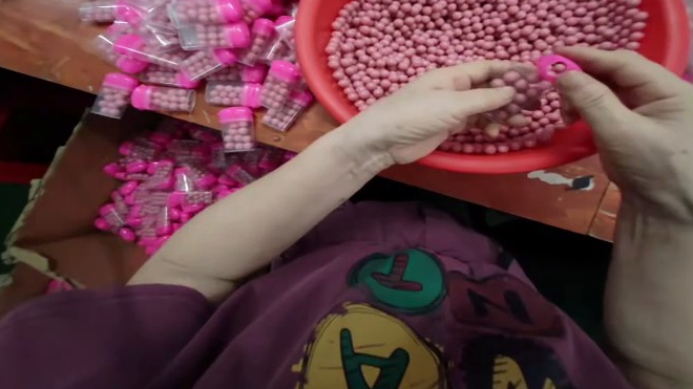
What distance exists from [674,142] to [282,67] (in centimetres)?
33.7

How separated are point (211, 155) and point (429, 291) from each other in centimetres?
55.9

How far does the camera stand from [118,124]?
0.632 metres

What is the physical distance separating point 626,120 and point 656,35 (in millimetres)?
173

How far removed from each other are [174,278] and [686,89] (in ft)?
1.258

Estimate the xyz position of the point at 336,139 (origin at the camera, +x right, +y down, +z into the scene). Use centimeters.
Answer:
(-0.7, -5.1, 22.6)

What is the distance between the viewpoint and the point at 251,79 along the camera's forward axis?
0.371 meters

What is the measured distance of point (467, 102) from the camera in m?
0.202

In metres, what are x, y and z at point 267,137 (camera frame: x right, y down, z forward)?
(-0.096, -0.094, 0.401)

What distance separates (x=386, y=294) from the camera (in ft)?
0.843

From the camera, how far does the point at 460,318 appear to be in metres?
0.255

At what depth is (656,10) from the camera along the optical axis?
23.1 centimetres

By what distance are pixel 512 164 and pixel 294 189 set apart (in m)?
0.175

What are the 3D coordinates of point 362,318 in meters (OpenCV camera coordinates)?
(0.011, 0.099, 0.232)

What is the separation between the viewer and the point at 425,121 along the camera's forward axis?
201mm

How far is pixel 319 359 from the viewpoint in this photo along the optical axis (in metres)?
0.199

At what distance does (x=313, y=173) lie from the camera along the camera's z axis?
243mm
